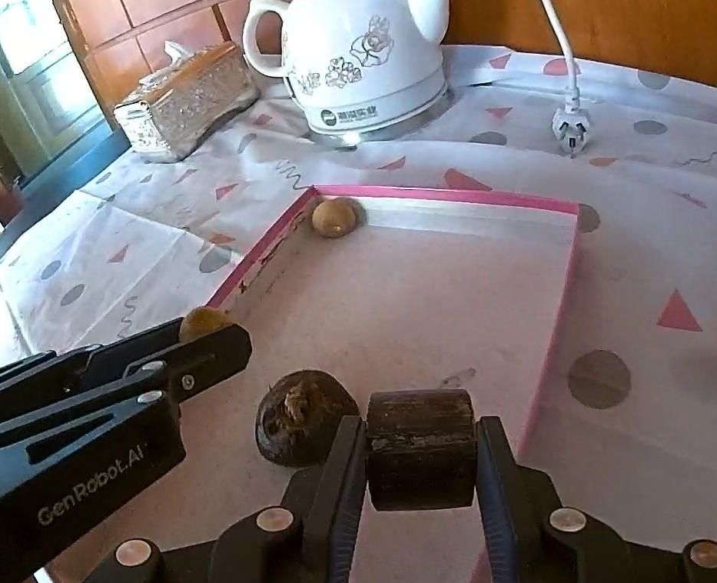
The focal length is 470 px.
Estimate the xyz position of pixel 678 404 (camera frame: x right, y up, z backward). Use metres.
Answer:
(0.143, -0.051, -0.173)

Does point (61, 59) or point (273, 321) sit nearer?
point (273, 321)

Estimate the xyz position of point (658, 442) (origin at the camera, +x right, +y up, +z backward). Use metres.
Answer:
(0.126, -0.065, -0.165)

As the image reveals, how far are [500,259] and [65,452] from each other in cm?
23.6

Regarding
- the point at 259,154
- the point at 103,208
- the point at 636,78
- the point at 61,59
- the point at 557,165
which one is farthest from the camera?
the point at 61,59

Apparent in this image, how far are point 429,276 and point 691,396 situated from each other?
6.21 inches

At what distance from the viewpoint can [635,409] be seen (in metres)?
0.179

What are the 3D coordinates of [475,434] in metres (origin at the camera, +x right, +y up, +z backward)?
(0.029, -0.036, -0.112)

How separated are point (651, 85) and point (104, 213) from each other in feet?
2.006

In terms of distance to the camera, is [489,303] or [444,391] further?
[489,303]

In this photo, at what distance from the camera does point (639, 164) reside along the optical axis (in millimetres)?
276

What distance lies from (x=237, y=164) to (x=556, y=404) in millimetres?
407

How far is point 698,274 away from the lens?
0.216 metres

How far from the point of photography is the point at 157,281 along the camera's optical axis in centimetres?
36.7

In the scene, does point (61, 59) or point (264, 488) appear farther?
point (61, 59)

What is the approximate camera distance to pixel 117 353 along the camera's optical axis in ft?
0.546

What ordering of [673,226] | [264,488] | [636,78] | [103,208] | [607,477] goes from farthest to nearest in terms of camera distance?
[103,208] > [636,78] > [673,226] > [264,488] > [607,477]

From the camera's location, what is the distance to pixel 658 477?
0.509 ft

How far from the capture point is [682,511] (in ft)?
0.465

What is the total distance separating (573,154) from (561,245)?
4.66 inches

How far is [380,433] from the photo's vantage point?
0.373 ft

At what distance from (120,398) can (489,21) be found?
49.3cm

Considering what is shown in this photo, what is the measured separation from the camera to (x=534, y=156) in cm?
30.2
